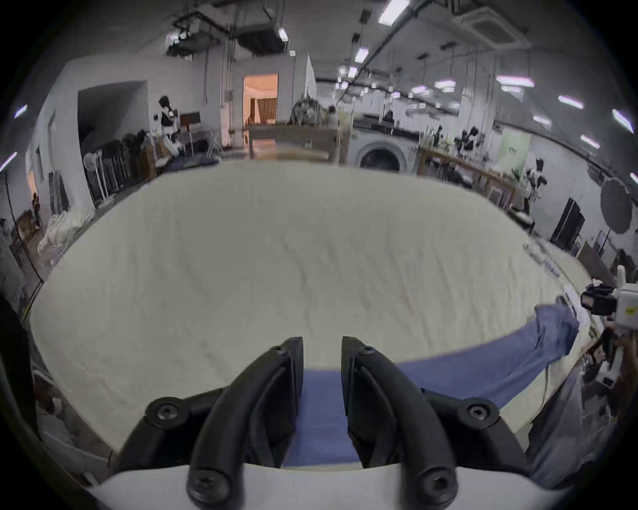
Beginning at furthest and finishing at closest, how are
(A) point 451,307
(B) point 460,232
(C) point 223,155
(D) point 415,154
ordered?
(C) point 223,155
(D) point 415,154
(B) point 460,232
(A) point 451,307

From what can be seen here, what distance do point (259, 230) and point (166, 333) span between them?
0.884 ft

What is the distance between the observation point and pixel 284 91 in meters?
4.320

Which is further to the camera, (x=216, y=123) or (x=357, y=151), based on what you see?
(x=216, y=123)

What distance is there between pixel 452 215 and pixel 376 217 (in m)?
0.371

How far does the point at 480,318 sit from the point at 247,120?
23.659 ft

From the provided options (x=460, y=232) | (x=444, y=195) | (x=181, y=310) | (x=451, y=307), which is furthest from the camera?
(x=444, y=195)

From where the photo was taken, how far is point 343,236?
1.337 ft

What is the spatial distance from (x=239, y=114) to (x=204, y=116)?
1192 mm

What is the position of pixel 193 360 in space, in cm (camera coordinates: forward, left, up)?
(18.0, 15.9, -13.2)

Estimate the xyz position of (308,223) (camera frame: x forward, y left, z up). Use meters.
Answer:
(0.431, 0.024, 0.073)

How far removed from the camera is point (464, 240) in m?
0.461

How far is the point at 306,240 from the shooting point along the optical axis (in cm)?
38.2

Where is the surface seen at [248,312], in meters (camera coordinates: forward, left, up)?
(0.245, 0.099, -0.079)

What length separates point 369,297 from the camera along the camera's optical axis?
29.1 cm

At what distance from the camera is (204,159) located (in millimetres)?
784

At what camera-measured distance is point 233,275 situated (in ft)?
0.947

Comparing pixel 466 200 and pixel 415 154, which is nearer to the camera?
pixel 466 200

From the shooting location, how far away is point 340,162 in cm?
153.6

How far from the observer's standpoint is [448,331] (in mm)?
245

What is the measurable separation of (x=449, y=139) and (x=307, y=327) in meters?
7.617

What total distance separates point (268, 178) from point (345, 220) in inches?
15.05

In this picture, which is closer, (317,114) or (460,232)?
(460,232)
